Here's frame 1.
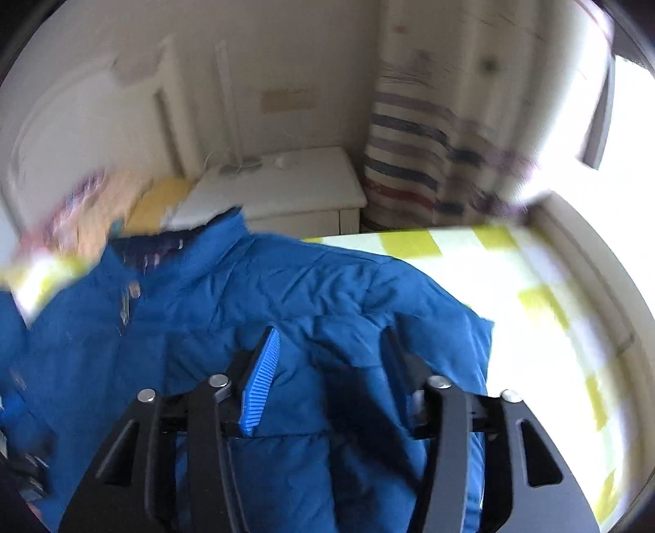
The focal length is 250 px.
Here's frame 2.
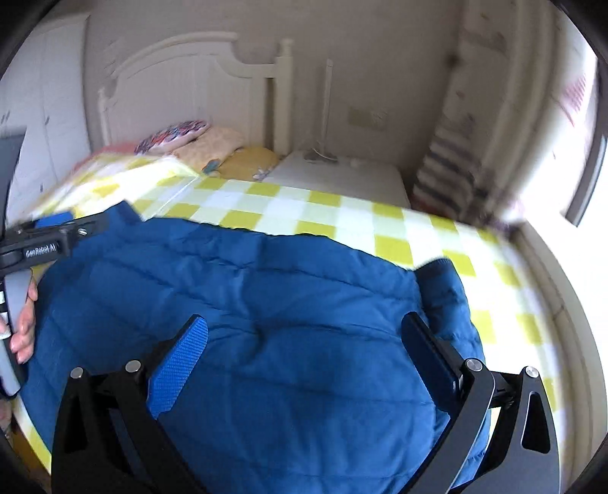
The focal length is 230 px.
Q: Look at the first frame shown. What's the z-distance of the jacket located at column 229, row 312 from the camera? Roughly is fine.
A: 0.16 metres
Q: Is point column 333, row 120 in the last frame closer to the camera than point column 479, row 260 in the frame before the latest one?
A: no
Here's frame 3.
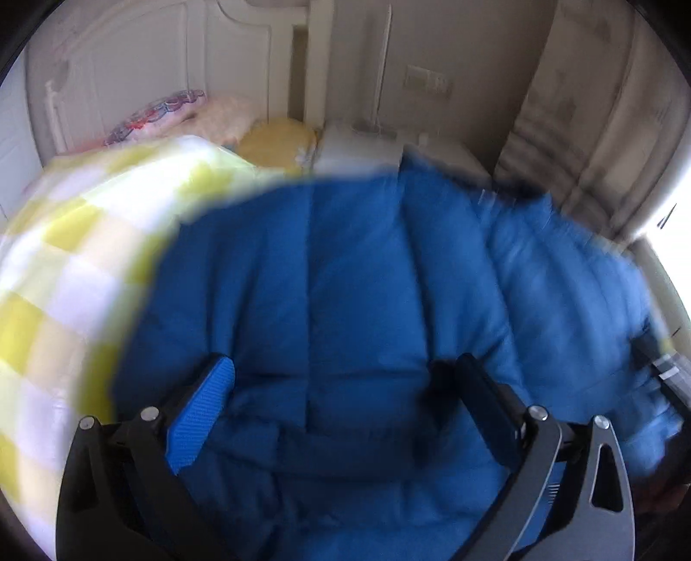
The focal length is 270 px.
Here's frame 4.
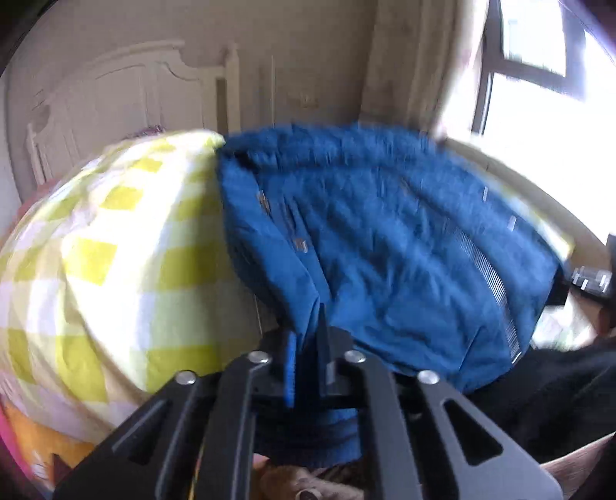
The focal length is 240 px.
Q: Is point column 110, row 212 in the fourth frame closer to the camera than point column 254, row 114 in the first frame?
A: yes
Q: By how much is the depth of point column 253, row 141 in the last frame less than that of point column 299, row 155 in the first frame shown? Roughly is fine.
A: 0.43 metres
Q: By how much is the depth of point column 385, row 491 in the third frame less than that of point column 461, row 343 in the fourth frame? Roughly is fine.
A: 0.08 metres
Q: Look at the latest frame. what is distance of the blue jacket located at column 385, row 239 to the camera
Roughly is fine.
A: 0.22 metres
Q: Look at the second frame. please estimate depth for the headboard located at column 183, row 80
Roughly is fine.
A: 0.86 metres
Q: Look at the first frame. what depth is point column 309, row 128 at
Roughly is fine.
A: 0.80 metres
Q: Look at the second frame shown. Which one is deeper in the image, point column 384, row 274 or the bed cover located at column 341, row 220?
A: the bed cover located at column 341, row 220
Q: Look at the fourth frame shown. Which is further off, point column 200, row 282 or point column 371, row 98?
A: point column 371, row 98
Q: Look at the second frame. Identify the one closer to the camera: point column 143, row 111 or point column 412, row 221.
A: point column 412, row 221
